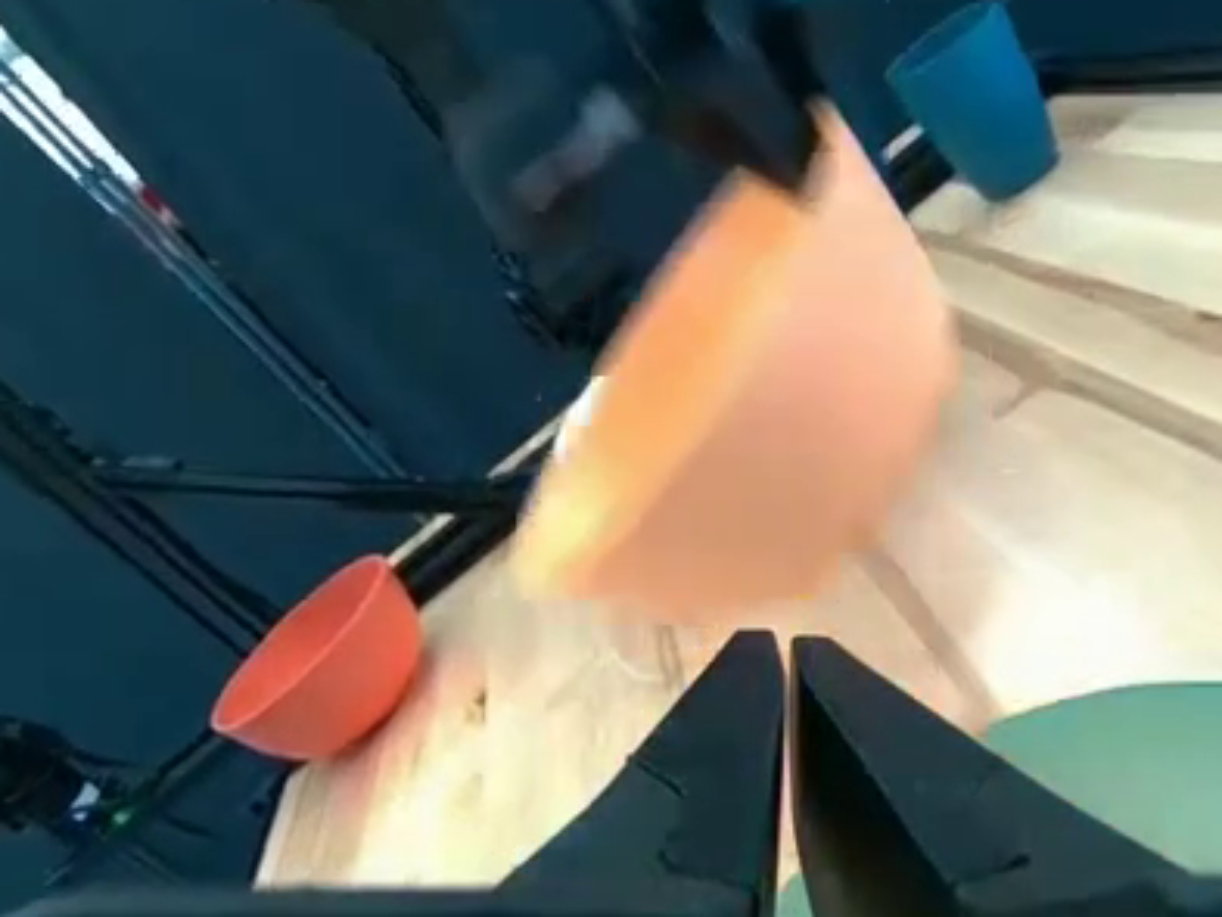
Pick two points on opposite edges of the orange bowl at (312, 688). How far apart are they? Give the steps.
Physical size ≈ 13.3 cm
Edge pixels: (252, 748), (406, 594)
Size in the image = sqrt((406 - 252)^2 + (748 - 594)^2) = 218 px
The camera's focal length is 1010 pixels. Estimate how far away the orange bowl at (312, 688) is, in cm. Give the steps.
Depth = focal length * physical size / size in the image = 1010 * 13.3 / 218 = 61.6 cm
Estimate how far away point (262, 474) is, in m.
0.75
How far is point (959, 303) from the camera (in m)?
0.57
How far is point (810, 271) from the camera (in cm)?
25.4
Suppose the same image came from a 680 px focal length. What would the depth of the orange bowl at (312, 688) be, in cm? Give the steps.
Depth = focal length * physical size / size in the image = 680 * 13.3 / 218 = 41.5 cm
